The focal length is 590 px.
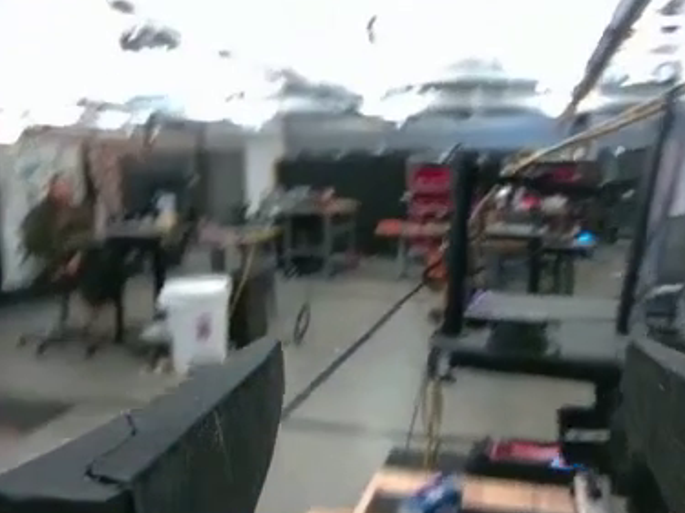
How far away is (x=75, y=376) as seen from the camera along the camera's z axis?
3903 mm

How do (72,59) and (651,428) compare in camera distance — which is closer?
(651,428)

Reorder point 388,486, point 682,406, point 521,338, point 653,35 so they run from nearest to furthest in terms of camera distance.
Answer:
point 682,406 → point 388,486 → point 521,338 → point 653,35

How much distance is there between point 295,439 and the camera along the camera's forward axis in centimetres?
300.2

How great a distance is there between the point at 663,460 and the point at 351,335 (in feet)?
15.38

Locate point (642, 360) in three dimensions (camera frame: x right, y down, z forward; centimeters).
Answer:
(5.1, 1.8, 9.6)

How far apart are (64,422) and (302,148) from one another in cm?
345.5

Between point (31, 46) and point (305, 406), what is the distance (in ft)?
13.06

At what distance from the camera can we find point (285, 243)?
6274 millimetres

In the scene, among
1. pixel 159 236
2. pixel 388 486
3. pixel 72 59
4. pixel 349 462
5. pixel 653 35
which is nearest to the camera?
pixel 388 486

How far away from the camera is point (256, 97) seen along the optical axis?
5.58 metres

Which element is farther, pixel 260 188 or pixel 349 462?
pixel 260 188

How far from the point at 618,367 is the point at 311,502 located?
167.8cm

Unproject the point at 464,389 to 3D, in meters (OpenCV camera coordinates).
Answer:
(0.736, 0.798, 3.482)

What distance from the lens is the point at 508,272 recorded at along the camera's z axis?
4.36 meters

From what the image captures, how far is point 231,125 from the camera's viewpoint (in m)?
5.73

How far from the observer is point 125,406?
342.6 cm

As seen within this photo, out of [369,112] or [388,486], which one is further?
[369,112]

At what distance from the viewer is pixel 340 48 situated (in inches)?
204.19

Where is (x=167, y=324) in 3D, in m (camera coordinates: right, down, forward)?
(-1.163, 0.456, 4.109)

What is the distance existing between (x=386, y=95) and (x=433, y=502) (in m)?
5.16

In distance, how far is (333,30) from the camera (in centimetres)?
502.1

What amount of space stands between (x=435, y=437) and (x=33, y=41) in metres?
5.22
